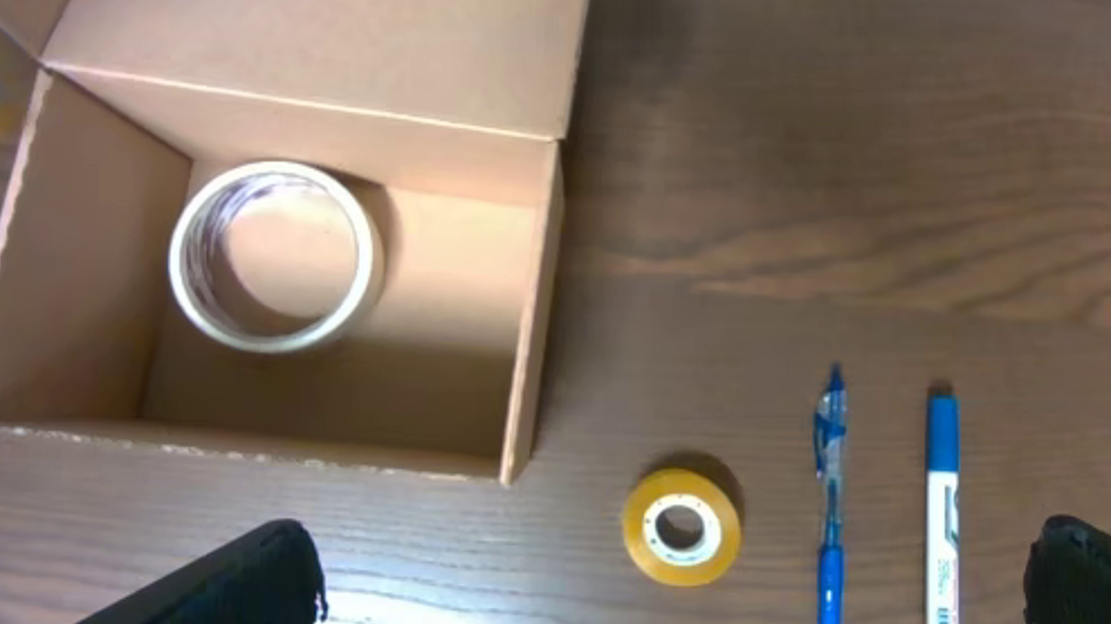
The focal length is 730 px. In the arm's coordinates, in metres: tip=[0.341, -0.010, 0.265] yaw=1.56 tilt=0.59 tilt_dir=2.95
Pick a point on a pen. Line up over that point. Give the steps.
Pen: pixel (831, 418)
Going straight down, the gripper lands at: (605, 462)
Error right in the picture ≈ 0.116 m
Error up in the picture ≈ 0.022 m
Picture right, in the arm's axes = (cos(yaw), sin(yaw)) = (cos(1.56), sin(1.56)) = (0.011, 1.000)
Picture up, in the arm's axes = (-sin(yaw), cos(yaw)) = (-1.000, 0.011)
Move = error right × picture right + error up × picture up = 0.116 × (0.011, 1.000) + 0.022 × (-1.000, 0.011) = (-0.021, 0.116) m
New position = tip + move = (0.341, -0.010) + (-0.021, 0.116) = (0.320, 0.106) m
Length of the move = √((-0.021)² + 0.116²) = 0.118 m
Lined up to begin with (within 0.02 m)? 0.118 ≥ 0.02, so no
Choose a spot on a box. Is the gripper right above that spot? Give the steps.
Box: pixel (342, 41)
Going straight down, the gripper lands at: (605, 462)
Error right in the picture ≈ -0.109 m
Error up in the picture ≈ 0.168 m
Picture right, in the arm's axes = (cos(yaw), sin(yaw)) = (cos(1.56), sin(1.56)) = (0.011, 1.000)
Picture up, in the arm's axes = (-sin(yaw), cos(yaw)) = (-1.000, 0.011)
Move = error right × picture right + error up × picture up = -0.109 × (0.011, 1.000) + 0.168 × (-1.000, 0.011) = (-0.169, -0.107) m
New position = tip + move = (0.341, -0.010) + (-0.169, -0.107) = (0.172, -0.117) m
Length of the move = √((-0.169)² + (-0.107)²) = 0.200 m
Lined up (within 0.02 m)? 0.200 ≥ 0.02, so no
